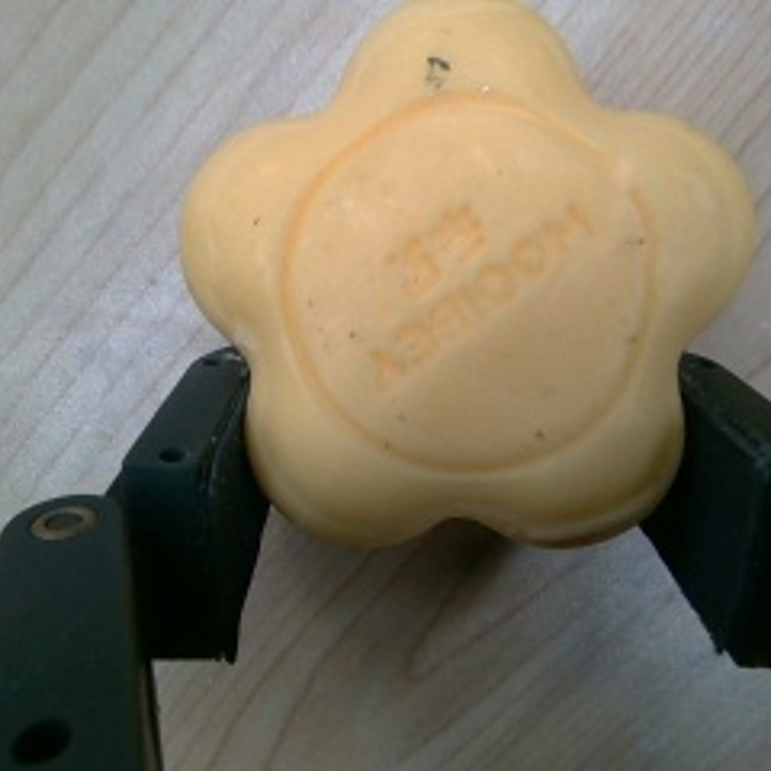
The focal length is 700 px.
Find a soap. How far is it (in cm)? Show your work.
Position in the image: (467, 242)
Edge pixels: (184, 273), (743, 273)
Span in pixels = 743 - 184 = 559 px
Actual span ≈ 5.4 cm
Depth = focal length · actual span / span in pixels = 700 · 5.4 / 559 = 6.8 cm
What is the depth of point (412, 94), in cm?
6.3
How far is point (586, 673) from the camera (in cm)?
11.1
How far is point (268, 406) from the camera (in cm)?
6.8
